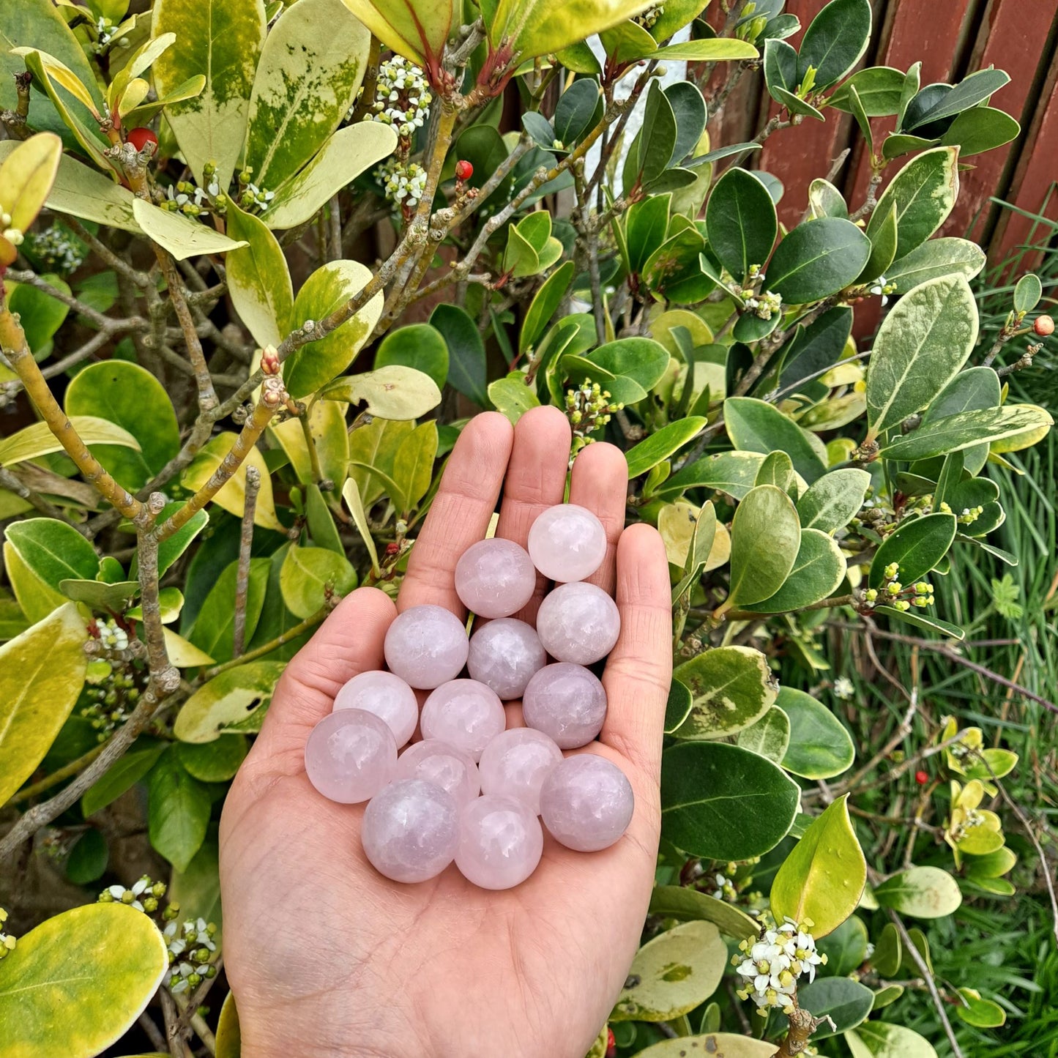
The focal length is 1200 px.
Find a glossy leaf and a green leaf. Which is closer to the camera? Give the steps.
Glossy leaf: pixel (822, 873), depth ≈ 30.2 cm
Green leaf: pixel (919, 349), depth ≈ 35.2 cm
Compare the depths: 30.2 < 35.2
Answer: glossy leaf
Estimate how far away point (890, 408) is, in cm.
35.7
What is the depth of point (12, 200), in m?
0.220
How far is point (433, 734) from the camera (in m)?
0.355
